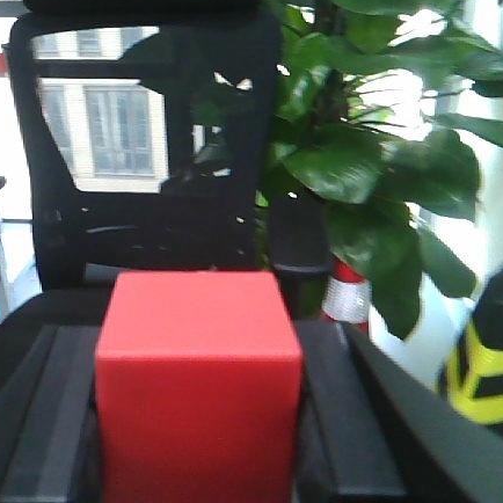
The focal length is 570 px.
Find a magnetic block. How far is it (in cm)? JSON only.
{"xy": [198, 387], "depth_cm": 8.4}
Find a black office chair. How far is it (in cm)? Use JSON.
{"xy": [138, 144], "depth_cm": 106.7}
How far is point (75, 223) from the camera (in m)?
1.14
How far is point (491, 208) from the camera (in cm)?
125.3
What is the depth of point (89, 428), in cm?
8.1
